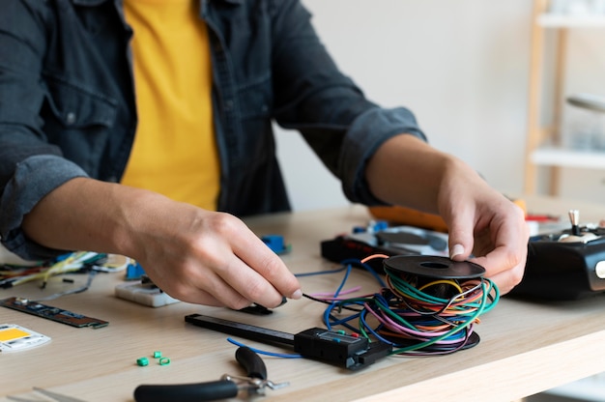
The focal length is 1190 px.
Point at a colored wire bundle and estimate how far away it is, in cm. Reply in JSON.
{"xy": [415, 311], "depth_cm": 107.7}
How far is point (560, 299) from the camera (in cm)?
122.3
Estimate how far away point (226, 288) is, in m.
1.140
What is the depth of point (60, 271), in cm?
136.5
